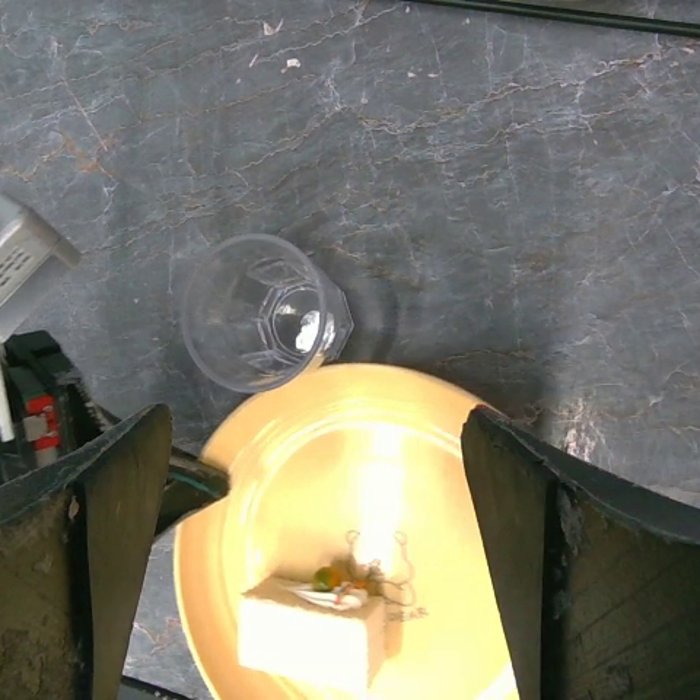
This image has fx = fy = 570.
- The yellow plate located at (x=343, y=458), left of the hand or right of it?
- right
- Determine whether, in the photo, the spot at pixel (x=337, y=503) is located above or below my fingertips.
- below
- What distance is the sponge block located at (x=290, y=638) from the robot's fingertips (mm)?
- 162 millimetres
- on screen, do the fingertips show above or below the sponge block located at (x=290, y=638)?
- above
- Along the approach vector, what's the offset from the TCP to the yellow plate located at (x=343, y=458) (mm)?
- 57 millimetres
